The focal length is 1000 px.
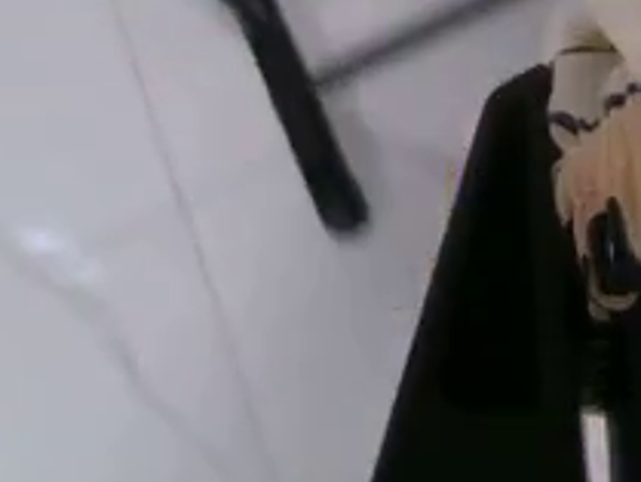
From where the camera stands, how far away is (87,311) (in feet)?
3.069

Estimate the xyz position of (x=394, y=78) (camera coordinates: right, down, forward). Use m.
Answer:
(0.068, -0.147, 0.894)

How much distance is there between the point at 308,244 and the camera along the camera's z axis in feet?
2.928

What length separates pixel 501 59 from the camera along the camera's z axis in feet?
2.858

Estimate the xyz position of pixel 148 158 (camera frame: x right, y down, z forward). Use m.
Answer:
(-0.151, -0.078, 0.942)

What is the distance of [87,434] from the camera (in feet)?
3.021

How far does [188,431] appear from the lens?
89.8cm

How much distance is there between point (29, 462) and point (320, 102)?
0.396 meters

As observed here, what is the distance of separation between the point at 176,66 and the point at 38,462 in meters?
0.365

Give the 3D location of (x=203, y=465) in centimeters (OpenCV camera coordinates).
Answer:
(-9.2, 18.5, 89.1)

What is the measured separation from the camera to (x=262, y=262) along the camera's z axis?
0.901 meters

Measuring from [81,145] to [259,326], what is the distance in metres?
0.241

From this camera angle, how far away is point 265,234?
0.903 metres

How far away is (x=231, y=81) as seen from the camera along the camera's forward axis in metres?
0.932

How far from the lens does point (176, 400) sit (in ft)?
2.967

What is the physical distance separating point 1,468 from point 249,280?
0.264 meters
